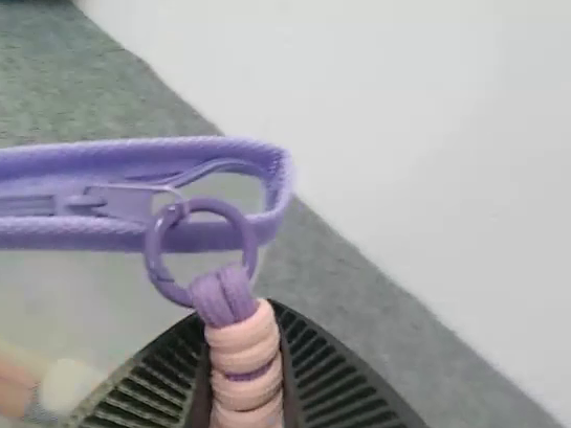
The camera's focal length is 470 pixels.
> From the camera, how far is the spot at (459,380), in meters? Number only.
0.469
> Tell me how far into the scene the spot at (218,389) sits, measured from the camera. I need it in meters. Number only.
0.101
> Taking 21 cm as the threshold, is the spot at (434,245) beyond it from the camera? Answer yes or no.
yes
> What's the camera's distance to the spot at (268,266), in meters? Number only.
0.436
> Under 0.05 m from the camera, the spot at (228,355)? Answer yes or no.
no
